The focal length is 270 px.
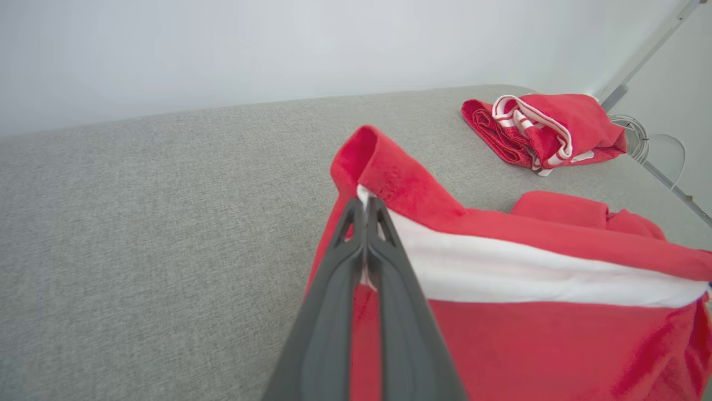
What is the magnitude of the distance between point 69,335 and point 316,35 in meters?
0.394

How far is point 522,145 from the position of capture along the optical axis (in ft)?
0.941

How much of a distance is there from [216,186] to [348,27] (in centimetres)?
31.3

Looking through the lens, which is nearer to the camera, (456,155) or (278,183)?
(278,183)

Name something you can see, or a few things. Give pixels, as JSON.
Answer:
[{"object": "garment", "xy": [529, 272]}]

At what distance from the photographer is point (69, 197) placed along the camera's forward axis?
172mm

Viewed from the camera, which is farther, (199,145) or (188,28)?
(188,28)

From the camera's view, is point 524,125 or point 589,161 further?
point 589,161

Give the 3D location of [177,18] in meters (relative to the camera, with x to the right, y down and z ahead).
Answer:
(-0.202, -0.198, 0.298)

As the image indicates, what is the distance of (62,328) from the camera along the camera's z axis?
127 mm

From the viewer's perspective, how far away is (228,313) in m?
0.148

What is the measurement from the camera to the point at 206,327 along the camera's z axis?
14.2 cm

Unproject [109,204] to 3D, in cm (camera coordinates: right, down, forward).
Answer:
(-16.3, 0.8, 17.4)

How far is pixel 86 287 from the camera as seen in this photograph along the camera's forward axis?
14.1cm

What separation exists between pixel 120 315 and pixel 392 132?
0.833ft

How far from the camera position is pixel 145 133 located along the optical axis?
0.222 meters

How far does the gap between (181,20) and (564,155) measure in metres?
0.433

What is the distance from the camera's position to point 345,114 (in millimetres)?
292
